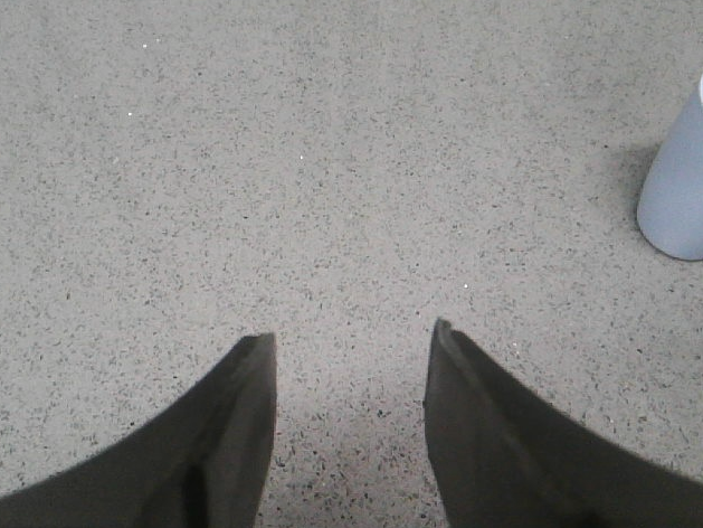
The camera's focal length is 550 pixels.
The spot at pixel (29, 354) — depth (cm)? ~31.3 cm.
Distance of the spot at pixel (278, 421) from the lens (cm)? ~29.3 cm.
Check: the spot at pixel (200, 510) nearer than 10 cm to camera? Yes.
